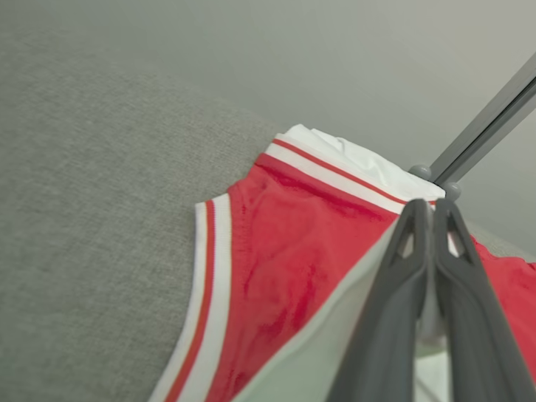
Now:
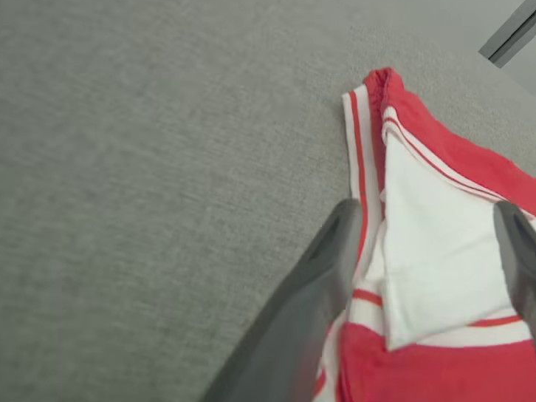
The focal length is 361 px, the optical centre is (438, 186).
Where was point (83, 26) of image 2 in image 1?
out of view
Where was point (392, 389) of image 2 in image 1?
out of view
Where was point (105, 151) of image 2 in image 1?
out of view
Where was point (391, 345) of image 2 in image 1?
out of view
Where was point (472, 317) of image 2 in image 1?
out of view
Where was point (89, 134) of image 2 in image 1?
out of view
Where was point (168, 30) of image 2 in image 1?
out of view
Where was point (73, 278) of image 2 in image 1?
out of view
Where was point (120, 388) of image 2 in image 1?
out of view
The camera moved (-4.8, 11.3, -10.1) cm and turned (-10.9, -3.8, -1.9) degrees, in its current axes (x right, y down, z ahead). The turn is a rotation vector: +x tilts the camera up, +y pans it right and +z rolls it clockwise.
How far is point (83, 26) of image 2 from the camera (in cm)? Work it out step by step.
Same point in image 1: out of view, so can't triangulate
Depth by eye ≈ 14.6 cm
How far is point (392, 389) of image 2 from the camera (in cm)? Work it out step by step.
Same point in image 1: out of view, so can't triangulate
Depth by eye ≈ 14.5 cm
